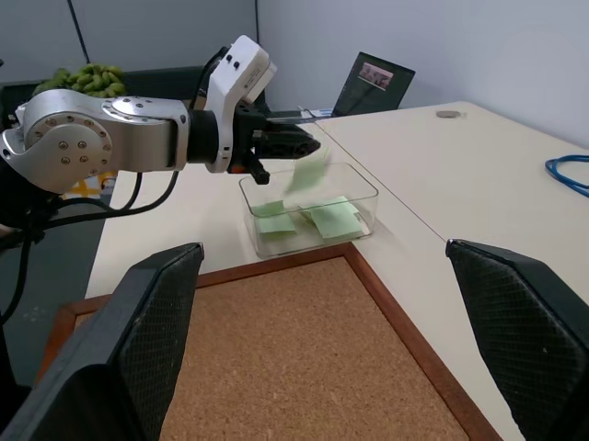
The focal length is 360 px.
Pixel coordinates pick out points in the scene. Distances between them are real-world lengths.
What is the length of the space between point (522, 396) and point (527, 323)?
0.015m

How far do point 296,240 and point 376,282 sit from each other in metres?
0.106

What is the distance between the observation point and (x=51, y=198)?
27.9cm

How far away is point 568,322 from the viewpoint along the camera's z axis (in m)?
0.061

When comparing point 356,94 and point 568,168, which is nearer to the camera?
point 568,168

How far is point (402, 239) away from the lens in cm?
42.0

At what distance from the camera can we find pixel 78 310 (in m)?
0.311

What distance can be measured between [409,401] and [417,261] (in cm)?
17.5

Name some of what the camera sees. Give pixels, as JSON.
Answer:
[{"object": "clear box", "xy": [363, 197]}]

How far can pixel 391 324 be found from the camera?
0.972ft

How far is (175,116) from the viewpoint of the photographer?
299 millimetres

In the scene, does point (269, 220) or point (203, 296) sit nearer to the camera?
point (203, 296)

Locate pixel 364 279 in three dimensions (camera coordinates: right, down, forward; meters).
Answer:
(0.071, 0.056, 0.340)

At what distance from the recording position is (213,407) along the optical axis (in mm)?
240

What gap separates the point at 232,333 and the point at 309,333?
0.063 metres

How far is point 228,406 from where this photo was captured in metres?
0.241

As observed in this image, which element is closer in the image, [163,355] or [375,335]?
[163,355]

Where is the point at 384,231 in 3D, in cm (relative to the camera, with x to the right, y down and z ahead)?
(11.4, 1.3, 43.3)
